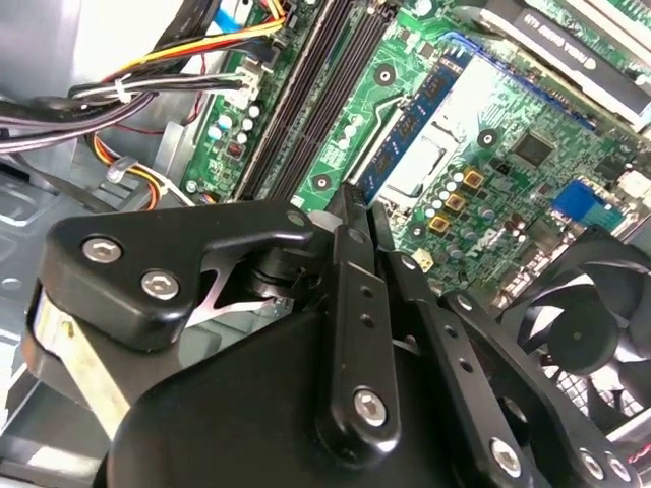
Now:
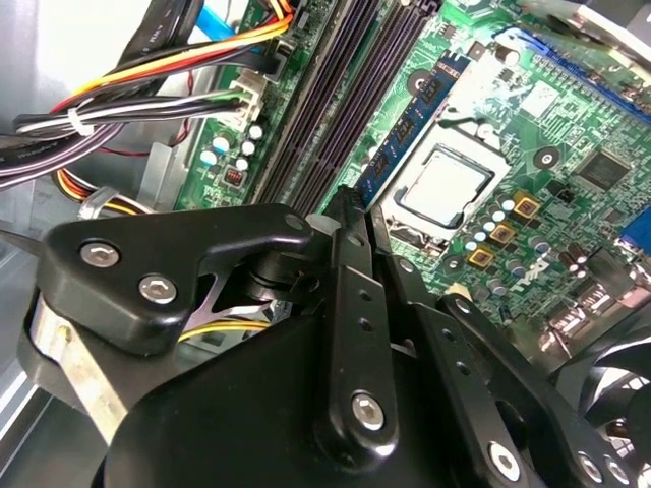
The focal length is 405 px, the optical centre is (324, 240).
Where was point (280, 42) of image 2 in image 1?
[275, 39]
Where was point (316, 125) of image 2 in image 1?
[302, 108]
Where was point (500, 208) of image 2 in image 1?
[452, 180]
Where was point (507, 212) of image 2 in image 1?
[458, 184]
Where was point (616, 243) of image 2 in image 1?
[549, 212]
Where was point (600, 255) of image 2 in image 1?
[538, 224]
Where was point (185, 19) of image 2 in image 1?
[206, 15]
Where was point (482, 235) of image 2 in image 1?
[439, 203]
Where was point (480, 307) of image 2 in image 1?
[442, 272]
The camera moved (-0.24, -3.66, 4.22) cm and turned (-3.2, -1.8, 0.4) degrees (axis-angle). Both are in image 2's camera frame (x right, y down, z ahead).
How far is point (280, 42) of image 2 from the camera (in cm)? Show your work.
In image 1: (275, 39)
Lens distortion: small
Without the rotation = (275, 39) rotated by (3.2, 1.8, -0.4) degrees = (285, 11)
Shift in y = 11 − 42 = -31 px
Pixels from centre = 11 − 240 = -229 px
Depth = (focal length × move down − pixels from centre × move ahead) ÷ shift = (405 × (-3.66) − (-229) × 4.22) ÷ (-31) = (-1482.3 − (-966.38)) ÷ (-31) = -515.92 ÷ (-31) = 16.6 cm
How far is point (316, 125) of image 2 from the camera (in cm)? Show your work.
In image 1: (302, 108)
Lens distortion: small
Without the rotation = (302, 108) rotated by (3.2, 1.8, -0.4) degrees = (313, 83)
Shift in y = 83 − 125 = -42 px
Pixels from centre = 83 − 240 = -157 px
Depth = (focal length × move down − pixels from centre × move ahead) ÷ shift = (405 × (-3.66) − (-157) × 4.22) ÷ (-42) = (-1482.3 − (-662.54)) ÷ (-42) = -819.76 ÷ (-42) = 19.5 cm
